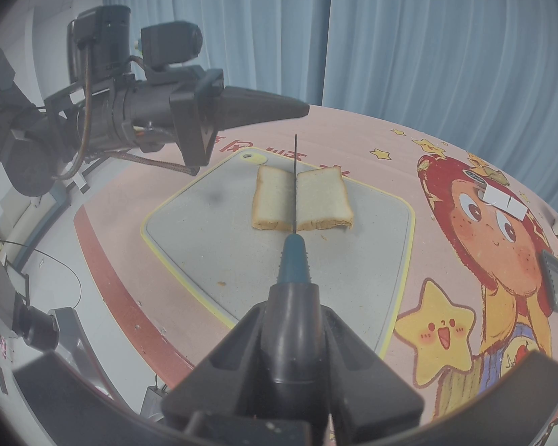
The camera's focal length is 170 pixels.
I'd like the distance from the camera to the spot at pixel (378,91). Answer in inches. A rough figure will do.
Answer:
25 inches, roughly.
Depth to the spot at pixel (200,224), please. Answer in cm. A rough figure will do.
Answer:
Its depth is about 17 centimetres.
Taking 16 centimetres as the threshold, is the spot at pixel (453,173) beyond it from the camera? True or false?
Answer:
True.
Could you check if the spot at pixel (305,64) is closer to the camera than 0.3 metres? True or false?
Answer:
False.
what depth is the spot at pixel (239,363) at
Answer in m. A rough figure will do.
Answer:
0.05 metres or so.
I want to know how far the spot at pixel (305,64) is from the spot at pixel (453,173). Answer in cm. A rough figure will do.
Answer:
They're about 87 centimetres apart.
